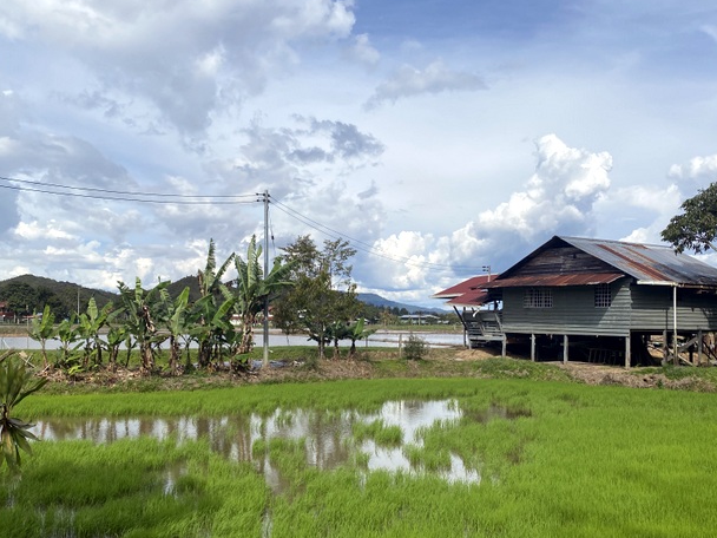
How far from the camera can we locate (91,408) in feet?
41.4

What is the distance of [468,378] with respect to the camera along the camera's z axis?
2026 centimetres

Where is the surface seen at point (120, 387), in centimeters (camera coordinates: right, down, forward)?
(-690, 348, 1595)

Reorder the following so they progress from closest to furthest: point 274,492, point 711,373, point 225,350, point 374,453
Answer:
point 274,492
point 374,453
point 711,373
point 225,350

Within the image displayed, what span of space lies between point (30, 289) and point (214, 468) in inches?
2412

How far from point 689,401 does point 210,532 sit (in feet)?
43.1

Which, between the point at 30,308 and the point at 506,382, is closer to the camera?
the point at 506,382

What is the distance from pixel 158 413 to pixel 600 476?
9.64 meters

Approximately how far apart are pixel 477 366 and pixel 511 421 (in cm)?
1091

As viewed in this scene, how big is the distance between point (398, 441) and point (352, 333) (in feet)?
45.5

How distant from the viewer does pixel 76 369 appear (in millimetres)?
16629

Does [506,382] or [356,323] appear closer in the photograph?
[506,382]

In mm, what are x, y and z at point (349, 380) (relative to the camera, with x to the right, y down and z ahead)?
(-294, 3995, 19077)

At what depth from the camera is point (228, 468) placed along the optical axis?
7.58 meters

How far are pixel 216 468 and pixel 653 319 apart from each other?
64.8 feet

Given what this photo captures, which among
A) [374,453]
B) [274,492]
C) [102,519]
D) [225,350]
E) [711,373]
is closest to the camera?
[102,519]

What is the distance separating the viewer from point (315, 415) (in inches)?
494

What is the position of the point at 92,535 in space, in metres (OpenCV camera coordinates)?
(-2.62, 2.64, 5.37)

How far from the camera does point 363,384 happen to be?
1774cm

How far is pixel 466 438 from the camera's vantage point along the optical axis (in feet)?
31.7

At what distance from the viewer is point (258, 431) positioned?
1079cm

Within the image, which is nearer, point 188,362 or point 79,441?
point 79,441

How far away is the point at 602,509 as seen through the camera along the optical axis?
5.64 metres
